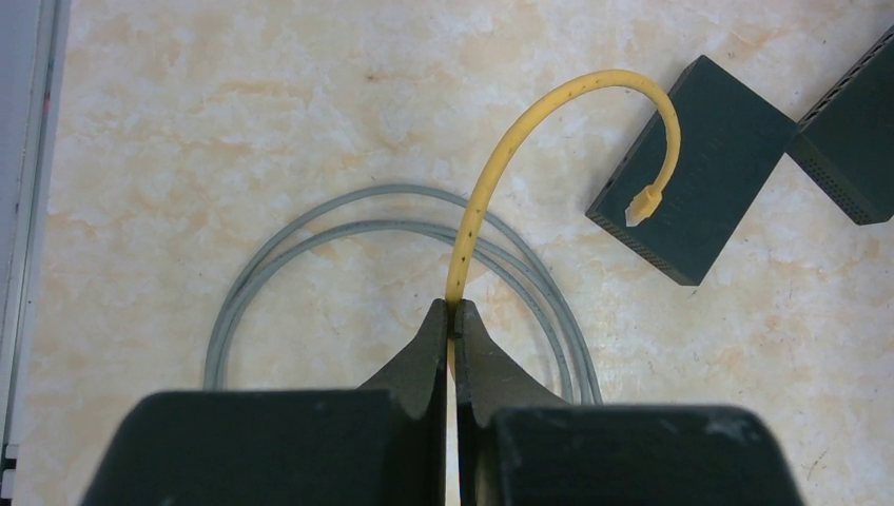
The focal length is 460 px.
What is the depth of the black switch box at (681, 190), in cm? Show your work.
Actual size ≈ 16.2 cm
Opposite edges: (639, 253), (751, 90)
Size in pixels = √((751 - 639)² + (253 - 90)²) = 198 px
Distance = focal length × actual size / size in pixels = 460 × 16.2 / 198 = 37.6 cm
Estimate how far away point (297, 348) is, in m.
0.351
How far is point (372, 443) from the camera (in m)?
0.032
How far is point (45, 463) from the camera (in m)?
0.333
